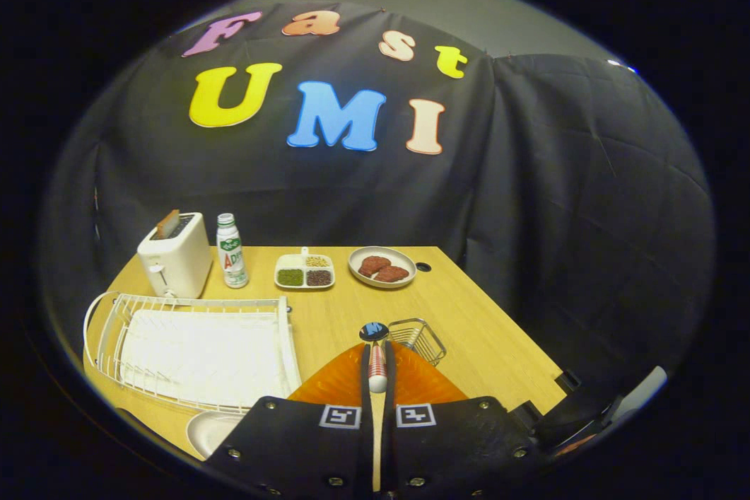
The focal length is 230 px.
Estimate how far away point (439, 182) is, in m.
0.959
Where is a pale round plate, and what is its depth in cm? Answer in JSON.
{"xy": [399, 258], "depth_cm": 70.9}
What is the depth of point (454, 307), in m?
0.553
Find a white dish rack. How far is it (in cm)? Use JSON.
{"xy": [201, 353], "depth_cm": 28.0}
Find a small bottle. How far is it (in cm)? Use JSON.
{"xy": [225, 237], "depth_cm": 40.6}
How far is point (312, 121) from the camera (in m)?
0.653
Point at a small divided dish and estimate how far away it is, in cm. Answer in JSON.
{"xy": [292, 262], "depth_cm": 61.3}
